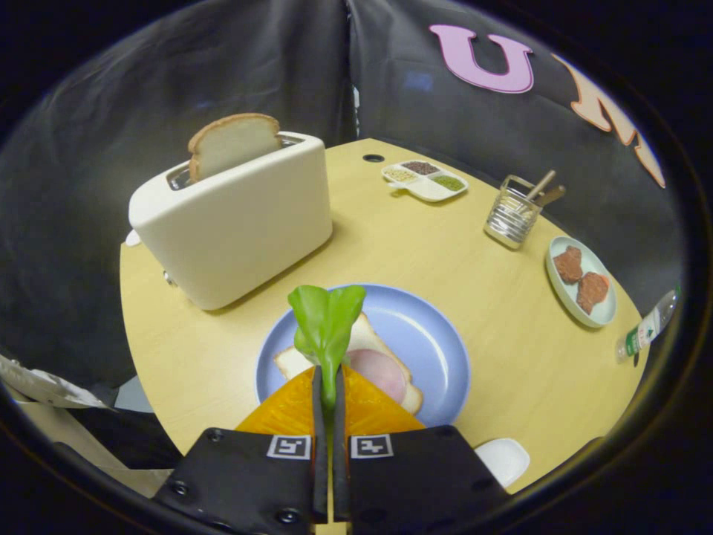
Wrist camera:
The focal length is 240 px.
Q: Roughly how far is pixel <195, 254> from pixel <420, 396> in the actual scene?
A: 253 millimeters
Q: How far into the scene is pixel <138, 338>, counting from the camera?
A: 219 millimeters
Q: depth of pixel <260, 207>
A: 213 millimeters
Q: Please compare pixel <520, 244> and pixel <414, 382> and say which is nearer to the camera.
A: pixel <414, 382>
Q: Please report the distance between the lens and pixel <290, 346>.
A: 208 millimeters
Q: Report the depth value at pixel <195, 254>.
A: 188 millimeters
Q: i need the depth for pixel <420, 396>
A: 184 millimeters
